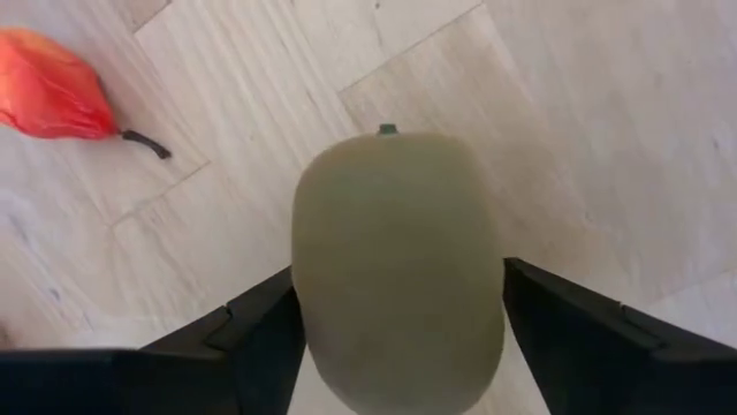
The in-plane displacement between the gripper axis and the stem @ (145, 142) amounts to 86 mm to the left and 33 mm up.
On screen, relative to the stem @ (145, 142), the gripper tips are lower.
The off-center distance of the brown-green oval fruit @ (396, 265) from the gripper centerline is 5 mm to the left.
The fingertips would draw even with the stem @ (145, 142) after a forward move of 28 mm.
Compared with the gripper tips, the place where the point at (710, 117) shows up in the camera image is higher.
